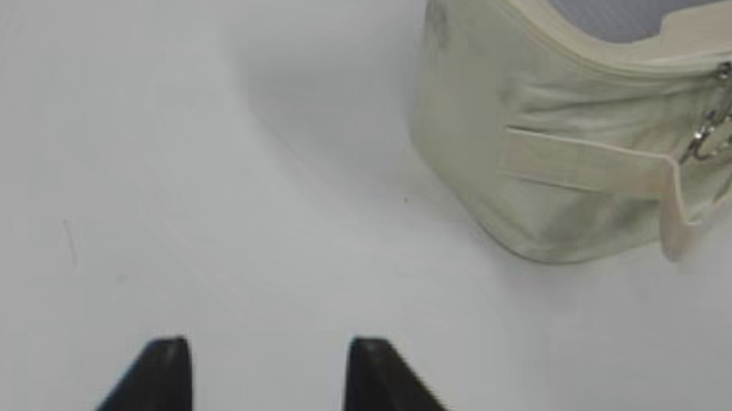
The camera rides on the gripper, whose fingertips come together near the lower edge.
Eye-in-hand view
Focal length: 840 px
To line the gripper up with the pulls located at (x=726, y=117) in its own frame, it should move 20.9 cm right and 3.9 cm down.
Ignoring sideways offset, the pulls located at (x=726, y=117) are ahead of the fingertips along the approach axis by 26.7 cm.
